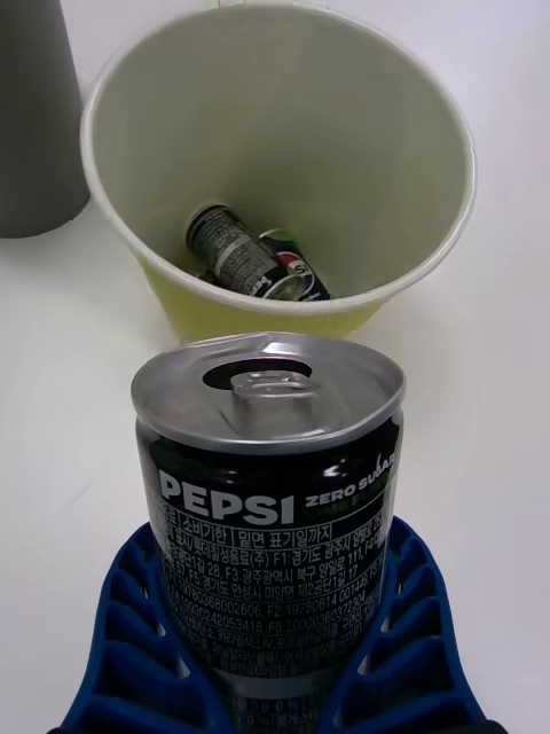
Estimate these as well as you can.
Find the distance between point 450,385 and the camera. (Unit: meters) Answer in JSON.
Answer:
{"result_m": 0.442}
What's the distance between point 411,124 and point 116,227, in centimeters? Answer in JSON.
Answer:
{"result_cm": 20.2}
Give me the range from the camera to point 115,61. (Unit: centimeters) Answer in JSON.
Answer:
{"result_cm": 23.9}
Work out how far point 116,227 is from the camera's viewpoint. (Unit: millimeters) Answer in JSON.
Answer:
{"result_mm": 204}
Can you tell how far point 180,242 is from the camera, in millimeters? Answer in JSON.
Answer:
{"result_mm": 396}
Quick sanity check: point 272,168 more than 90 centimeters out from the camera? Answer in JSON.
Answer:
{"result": false}
